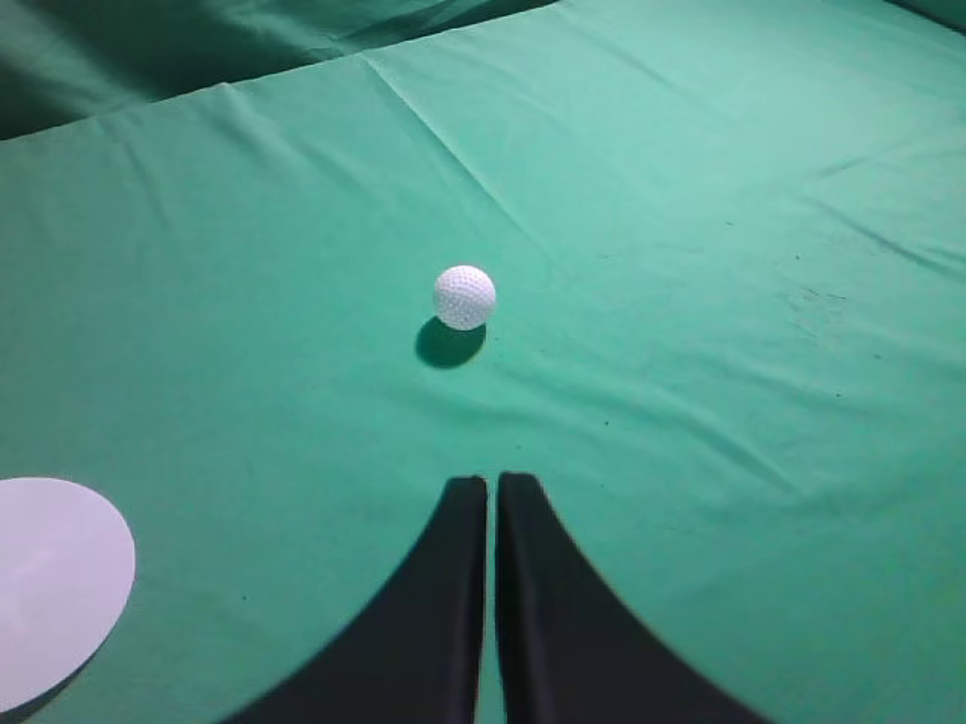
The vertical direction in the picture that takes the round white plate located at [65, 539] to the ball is up.
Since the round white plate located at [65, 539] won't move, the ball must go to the left in the image to meet it.
